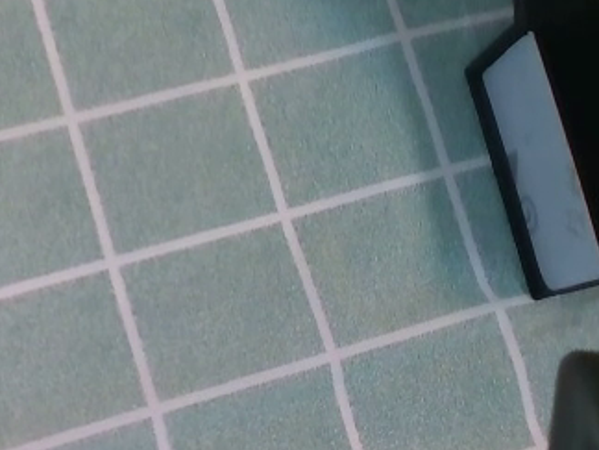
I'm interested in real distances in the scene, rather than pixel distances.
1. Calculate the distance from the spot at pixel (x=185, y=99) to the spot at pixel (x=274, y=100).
distance from the spot at pixel (x=185, y=99) to the spot at pixel (x=274, y=100) is roughly 2.4 cm
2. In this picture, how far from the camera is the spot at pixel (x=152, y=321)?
The spot at pixel (x=152, y=321) sits 28.5 cm from the camera.
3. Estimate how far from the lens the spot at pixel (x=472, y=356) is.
In this image, the depth of the spot at pixel (x=472, y=356) is roughly 29.9 cm.
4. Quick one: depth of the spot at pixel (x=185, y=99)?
The scene depth at the spot at pixel (x=185, y=99) is 29.8 cm.
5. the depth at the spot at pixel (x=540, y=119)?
In this image, the depth of the spot at pixel (x=540, y=119) is roughly 28.7 cm.
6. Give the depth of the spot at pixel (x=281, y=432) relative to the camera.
The spot at pixel (x=281, y=432) lies at roughly 28.6 cm from the camera.
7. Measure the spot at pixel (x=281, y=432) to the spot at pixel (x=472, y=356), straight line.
The 3D distance between the spot at pixel (x=281, y=432) and the spot at pixel (x=472, y=356) comes to 5.5 cm.
